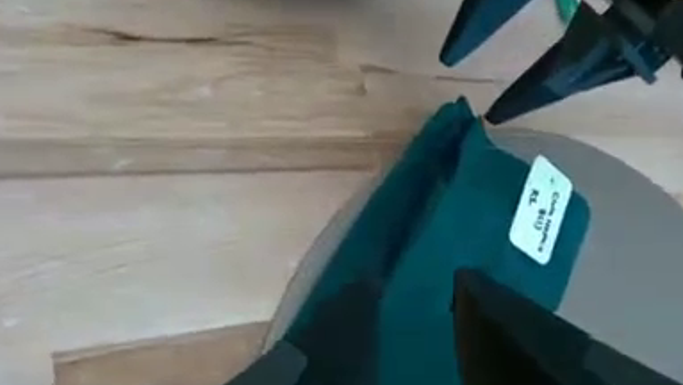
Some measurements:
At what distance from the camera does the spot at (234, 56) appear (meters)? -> around 0.294 meters
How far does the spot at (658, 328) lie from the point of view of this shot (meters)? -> around 0.351 meters
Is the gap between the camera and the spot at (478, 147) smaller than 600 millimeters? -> yep
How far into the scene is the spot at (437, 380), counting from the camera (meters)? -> around 0.261 meters
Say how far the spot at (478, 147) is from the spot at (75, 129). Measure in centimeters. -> around 19.7 centimeters
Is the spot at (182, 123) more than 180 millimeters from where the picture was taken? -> yep
